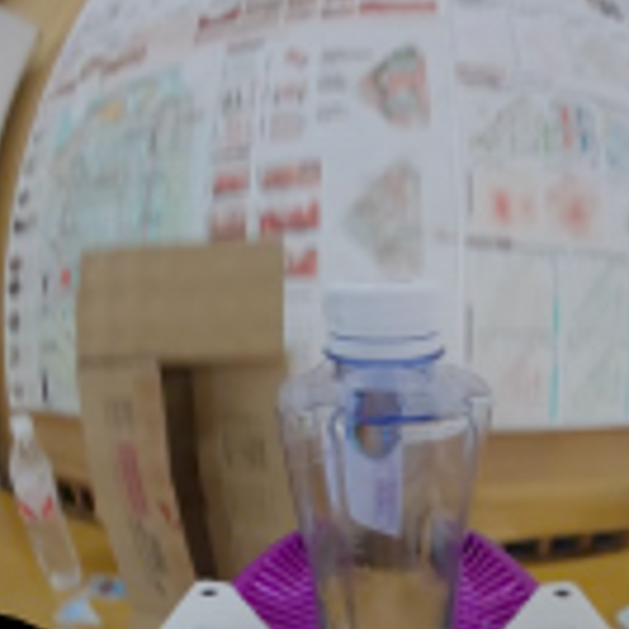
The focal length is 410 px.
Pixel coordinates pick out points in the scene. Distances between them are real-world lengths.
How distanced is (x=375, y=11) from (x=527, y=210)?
1.316ft

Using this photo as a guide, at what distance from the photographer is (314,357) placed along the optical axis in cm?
52.2

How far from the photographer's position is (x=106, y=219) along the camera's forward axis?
0.609 meters

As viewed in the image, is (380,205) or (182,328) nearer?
(182,328)

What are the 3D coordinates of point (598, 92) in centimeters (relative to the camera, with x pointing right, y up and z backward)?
(40.0, 35.7, -44.3)

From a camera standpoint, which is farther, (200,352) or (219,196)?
(219,196)

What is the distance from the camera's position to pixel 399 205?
0.505 meters

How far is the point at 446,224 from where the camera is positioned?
1.616 ft

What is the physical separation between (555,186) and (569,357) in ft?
0.753

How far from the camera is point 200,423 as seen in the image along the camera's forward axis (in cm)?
40.0

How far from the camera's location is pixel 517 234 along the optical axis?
47.5 centimetres

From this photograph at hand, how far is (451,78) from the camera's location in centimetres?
49.4

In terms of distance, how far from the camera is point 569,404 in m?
0.457

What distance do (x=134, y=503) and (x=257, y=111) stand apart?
52.6cm

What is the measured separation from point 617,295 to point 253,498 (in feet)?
1.690

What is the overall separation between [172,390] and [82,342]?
0.105 m

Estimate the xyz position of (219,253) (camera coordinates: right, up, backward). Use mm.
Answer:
(-86, 56, -366)

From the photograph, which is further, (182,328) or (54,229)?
(54,229)

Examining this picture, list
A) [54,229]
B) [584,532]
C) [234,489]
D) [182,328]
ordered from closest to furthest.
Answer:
1. [182,328]
2. [234,489]
3. [584,532]
4. [54,229]

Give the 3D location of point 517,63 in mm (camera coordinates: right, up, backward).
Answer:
(275, 385, -473)

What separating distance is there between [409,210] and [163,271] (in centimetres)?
30.5

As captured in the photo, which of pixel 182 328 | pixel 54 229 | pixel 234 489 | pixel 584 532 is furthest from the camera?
pixel 54 229

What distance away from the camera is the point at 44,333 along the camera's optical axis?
2.103 ft
